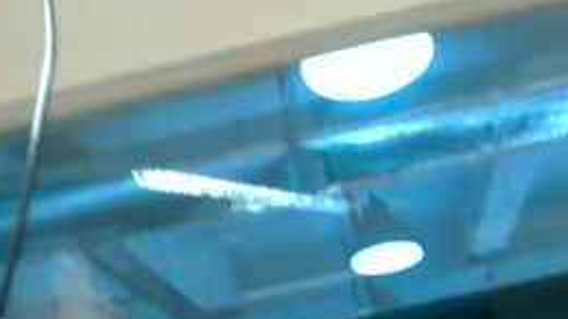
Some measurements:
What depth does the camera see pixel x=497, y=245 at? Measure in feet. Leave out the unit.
4.7
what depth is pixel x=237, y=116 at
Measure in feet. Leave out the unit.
4.9
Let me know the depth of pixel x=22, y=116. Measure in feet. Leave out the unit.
4.4
